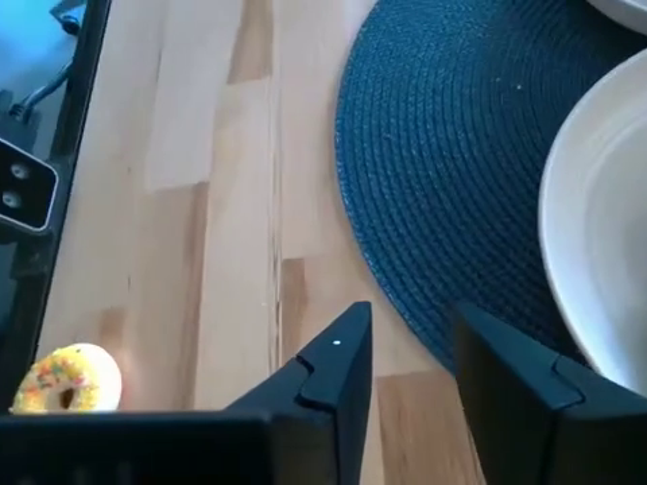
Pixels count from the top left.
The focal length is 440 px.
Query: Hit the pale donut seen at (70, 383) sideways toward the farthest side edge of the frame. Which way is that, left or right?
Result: right
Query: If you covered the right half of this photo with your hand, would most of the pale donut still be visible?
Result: yes
